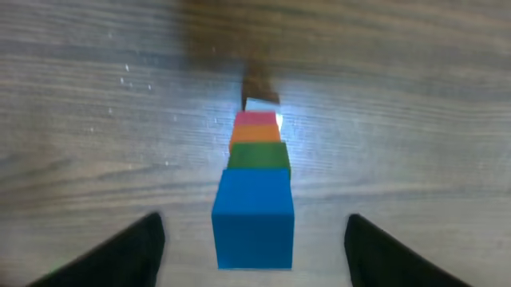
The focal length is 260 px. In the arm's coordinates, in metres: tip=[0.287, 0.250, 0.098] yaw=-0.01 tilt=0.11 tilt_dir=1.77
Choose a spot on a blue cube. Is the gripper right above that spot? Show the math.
Blue cube: pixel (255, 211)
Spot straight below the gripper: (255, 226)
Error right in the image ≈ 0.000 m
Error up in the image ≈ 0.015 m
Image right, in the arm's axes = (cos(yaw), sin(yaw)) = (cos(-0.01), sin(-0.01)) = (1.000, -0.010)
Image up, in the arm's axes = (-sin(yaw), cos(yaw)) = (0.010, 1.000)
Move = error right × image right + error up × image up = 0.000 × (1.000, -0.010) + 0.015 × (0.010, 1.000) = (0.000, 0.015) m
Target = tip + move = (0.287, 0.250) + (0.000, 0.015) = (0.287, 0.265) m
Length of the move = √(0.000² + 0.015²) = 0.015 m
Lined up (within 0.02 m)? 0.015 < 0.02, so yes
